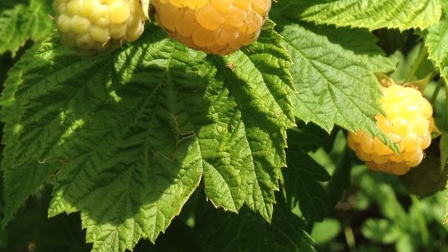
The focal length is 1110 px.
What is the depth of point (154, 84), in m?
0.214
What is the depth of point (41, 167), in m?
0.210
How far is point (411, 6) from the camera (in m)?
0.230
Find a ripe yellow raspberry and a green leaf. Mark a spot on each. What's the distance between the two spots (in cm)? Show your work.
Ripe yellow raspberry: at (216, 1), depth ≈ 18.1 cm
Green leaf: at (144, 133), depth ≈ 21.1 cm
Offset across the image ≈ 3.0 cm
Depth offset = 21.1 − 18.1 = 3.0 cm
Total distance = √(offset across the image² + depth offset²) = √(3.0² + 3.0²) = 4.2 cm
